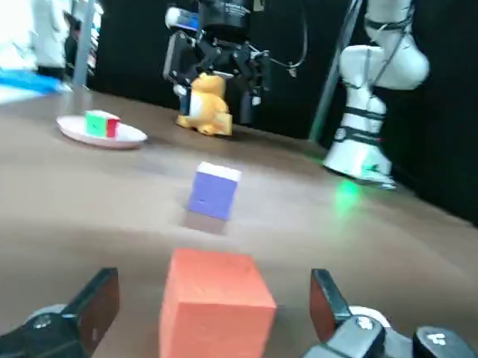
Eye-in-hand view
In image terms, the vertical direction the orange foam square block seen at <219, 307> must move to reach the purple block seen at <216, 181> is up.
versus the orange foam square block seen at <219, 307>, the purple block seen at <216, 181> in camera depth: farther
